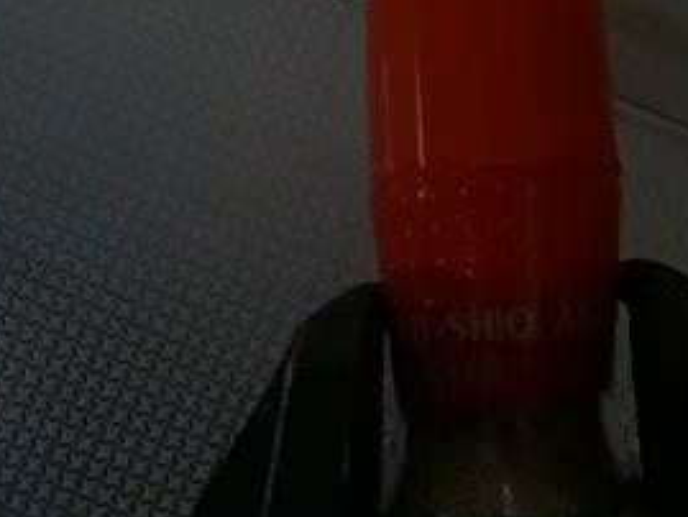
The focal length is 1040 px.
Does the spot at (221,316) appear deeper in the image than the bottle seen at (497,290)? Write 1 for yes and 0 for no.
1

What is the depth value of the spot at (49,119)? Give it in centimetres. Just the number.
12.3

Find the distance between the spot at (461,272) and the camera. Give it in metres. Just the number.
0.090

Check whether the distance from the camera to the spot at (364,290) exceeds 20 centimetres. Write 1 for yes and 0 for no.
0

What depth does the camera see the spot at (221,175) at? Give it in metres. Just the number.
0.121

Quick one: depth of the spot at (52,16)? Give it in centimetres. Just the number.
12.4

